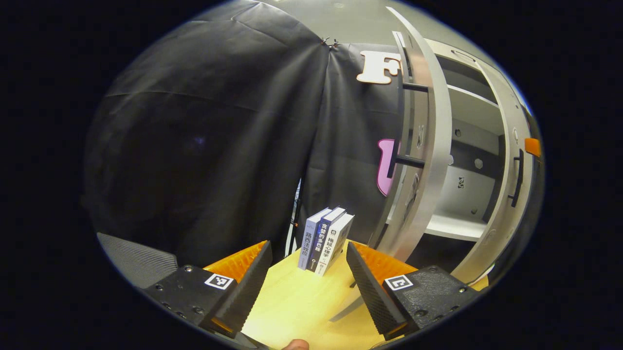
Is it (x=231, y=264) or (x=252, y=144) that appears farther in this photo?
(x=252, y=144)

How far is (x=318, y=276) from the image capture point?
0.465 metres

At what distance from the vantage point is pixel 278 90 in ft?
1.641

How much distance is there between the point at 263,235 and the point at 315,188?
0.353 m

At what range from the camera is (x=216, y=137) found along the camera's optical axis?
37.2 cm

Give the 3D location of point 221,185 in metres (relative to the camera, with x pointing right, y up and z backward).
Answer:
(-0.273, -0.027, -0.416)

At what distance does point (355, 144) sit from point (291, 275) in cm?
69.2

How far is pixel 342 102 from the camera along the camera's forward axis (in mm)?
707

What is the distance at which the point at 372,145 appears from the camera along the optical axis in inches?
26.47

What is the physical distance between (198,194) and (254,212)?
24.3cm

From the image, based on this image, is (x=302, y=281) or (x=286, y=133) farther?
(x=286, y=133)

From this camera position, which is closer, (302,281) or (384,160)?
(302,281)

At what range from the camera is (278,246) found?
73.5cm

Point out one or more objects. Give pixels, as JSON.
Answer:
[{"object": "cabinet", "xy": [479, 146]}]

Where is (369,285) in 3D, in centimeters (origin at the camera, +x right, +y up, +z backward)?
(3.6, -7.6, -7.0)

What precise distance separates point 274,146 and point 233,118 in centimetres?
20.2

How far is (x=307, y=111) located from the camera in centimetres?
66.5

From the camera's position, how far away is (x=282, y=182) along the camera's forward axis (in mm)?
647
